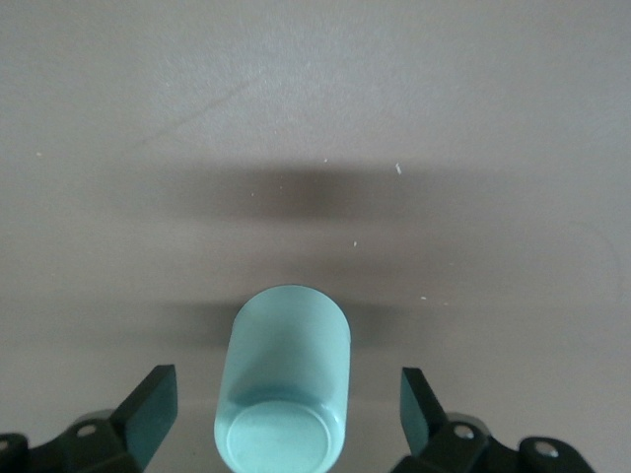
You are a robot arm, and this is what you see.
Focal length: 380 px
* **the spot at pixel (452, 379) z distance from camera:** 0.246 metres.
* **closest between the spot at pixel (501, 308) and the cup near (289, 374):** The cup near (289, 374).
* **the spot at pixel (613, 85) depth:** 0.198 metres.
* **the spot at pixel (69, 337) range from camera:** 0.237 metres.
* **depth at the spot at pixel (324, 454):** 0.158 metres.
